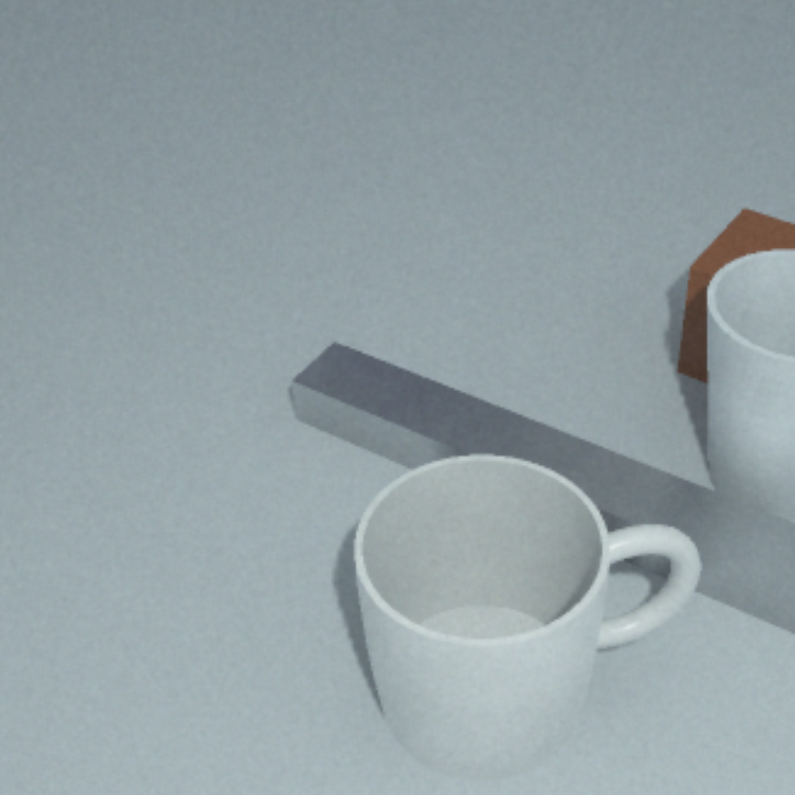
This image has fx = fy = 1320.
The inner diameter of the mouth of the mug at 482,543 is 0.08 metres.
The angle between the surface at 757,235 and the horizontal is 0 degrees.
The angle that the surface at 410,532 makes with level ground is 88 degrees.
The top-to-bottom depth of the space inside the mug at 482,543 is 0.07 metres.
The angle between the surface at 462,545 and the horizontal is 86 degrees.
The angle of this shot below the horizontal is 41 degrees.
